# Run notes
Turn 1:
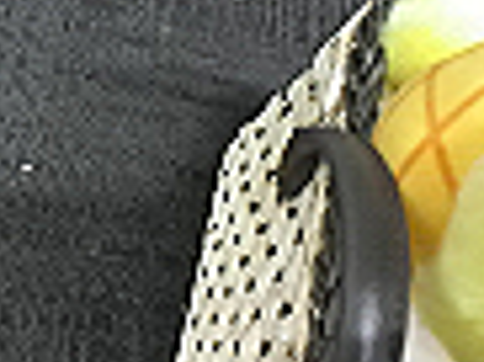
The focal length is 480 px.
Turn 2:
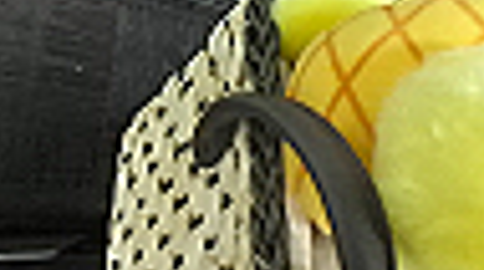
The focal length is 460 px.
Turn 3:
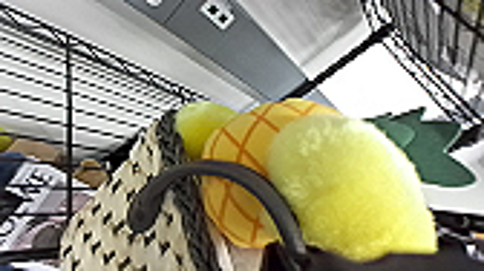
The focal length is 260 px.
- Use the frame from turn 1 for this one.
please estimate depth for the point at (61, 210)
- 29.2 centimeters
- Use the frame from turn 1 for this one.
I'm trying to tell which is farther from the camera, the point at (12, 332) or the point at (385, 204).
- the point at (12, 332)
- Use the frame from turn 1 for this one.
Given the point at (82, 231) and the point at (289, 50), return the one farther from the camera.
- the point at (289, 50)
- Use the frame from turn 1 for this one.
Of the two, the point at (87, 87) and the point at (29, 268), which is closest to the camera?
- the point at (29, 268)
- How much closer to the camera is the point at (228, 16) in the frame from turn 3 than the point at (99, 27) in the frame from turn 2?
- 35.4 centimeters
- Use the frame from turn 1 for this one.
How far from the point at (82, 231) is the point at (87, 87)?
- 10.2 centimeters
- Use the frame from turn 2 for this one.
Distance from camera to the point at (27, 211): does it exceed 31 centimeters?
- yes
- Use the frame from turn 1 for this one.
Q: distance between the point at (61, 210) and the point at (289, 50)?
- 22.8 centimeters
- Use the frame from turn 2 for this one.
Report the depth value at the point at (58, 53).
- 81.9 centimeters
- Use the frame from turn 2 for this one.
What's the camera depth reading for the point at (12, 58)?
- 77.6 centimeters
